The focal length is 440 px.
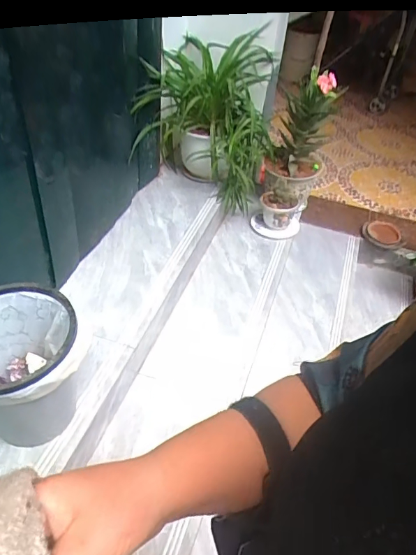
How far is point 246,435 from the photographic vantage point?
1.017 ft

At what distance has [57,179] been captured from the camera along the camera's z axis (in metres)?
1.146

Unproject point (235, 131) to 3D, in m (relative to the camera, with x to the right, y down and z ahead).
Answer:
(0.101, -0.536, 1.619)

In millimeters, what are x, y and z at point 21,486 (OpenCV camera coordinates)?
(-106, 119, 251)

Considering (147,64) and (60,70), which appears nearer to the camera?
(60,70)

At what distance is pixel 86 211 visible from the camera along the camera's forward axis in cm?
133.2

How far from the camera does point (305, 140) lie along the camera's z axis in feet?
5.618

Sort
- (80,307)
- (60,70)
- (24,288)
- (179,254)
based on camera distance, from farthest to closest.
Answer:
(179,254), (80,307), (60,70), (24,288)

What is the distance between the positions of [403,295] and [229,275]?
3.219 ft

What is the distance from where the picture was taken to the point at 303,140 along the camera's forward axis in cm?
172.2

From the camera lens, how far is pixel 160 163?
5.859 ft

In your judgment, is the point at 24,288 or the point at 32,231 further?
the point at 32,231

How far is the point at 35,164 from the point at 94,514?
94.7 cm

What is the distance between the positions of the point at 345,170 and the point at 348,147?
1.039 ft

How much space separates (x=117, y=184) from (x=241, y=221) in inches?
20.81

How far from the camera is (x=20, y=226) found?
1.048m

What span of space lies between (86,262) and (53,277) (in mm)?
153

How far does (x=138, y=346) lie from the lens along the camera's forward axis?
45.50 inches

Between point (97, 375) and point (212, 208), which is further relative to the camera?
point (212, 208)

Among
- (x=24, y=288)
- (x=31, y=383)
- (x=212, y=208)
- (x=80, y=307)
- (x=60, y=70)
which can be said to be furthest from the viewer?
(x=212, y=208)

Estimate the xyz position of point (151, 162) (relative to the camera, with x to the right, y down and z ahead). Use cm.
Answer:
(-22.2, -45.3, 174.2)

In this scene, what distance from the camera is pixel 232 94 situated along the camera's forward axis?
1.576m

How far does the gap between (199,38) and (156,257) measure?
2.790 ft
